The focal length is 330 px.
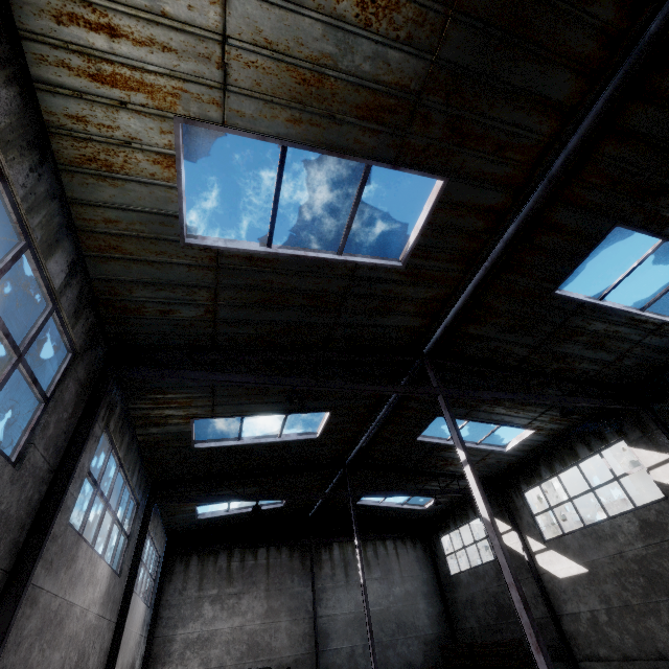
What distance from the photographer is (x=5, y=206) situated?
12.8 feet

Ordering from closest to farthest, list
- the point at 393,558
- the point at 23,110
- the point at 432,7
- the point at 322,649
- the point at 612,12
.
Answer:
the point at 23,110, the point at 432,7, the point at 612,12, the point at 322,649, the point at 393,558

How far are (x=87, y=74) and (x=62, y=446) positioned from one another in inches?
216

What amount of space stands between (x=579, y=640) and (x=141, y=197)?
774 inches

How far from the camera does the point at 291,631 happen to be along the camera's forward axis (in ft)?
56.2

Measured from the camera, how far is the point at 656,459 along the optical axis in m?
10.8

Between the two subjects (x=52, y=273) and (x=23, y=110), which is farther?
(x=52, y=273)

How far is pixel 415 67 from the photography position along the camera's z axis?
4672mm

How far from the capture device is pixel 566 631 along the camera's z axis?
1304 cm

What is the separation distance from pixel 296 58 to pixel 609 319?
9.89 meters

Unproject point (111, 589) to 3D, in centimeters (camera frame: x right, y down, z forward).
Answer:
(-612, 699, 918)

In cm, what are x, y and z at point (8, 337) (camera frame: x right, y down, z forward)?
(-401, 3, 412)

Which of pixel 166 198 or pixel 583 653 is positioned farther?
pixel 583 653

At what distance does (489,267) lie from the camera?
7660mm

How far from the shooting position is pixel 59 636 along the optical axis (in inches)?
247

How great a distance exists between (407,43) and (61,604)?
35.7 feet

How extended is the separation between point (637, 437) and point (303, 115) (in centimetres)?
1431

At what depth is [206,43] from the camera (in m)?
4.04

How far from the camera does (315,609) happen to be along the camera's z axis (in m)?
17.8

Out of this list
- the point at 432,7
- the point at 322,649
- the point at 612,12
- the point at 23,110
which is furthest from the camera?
the point at 322,649

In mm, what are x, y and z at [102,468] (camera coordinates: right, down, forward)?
(-5432, 3151, 7848)

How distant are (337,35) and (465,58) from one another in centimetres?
188

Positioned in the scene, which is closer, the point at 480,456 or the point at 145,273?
the point at 145,273
